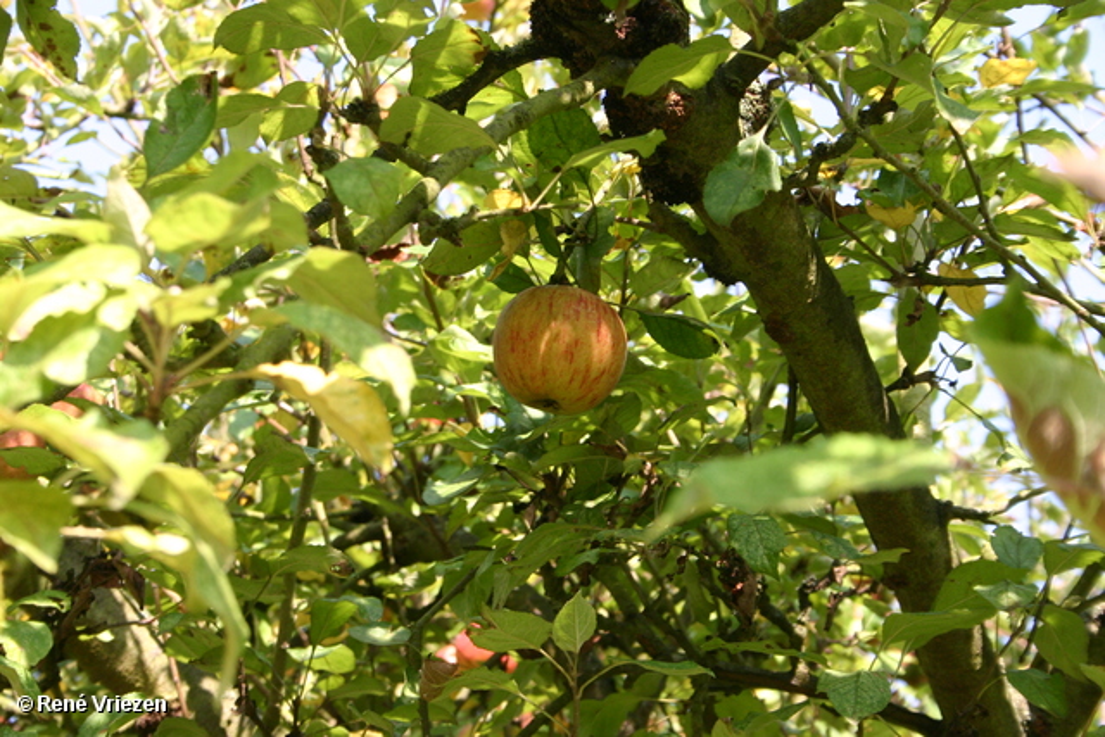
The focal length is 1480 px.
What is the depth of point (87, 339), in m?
0.509
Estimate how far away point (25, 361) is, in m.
0.506
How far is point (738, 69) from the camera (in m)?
0.831
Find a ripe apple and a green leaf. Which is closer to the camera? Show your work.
Ripe apple: pixel (558, 349), depth: about 89.1 cm
Green leaf: pixel (805, 473), depth: about 43.7 cm
Depths: 43.7 < 89.1
Closer to the camera: green leaf
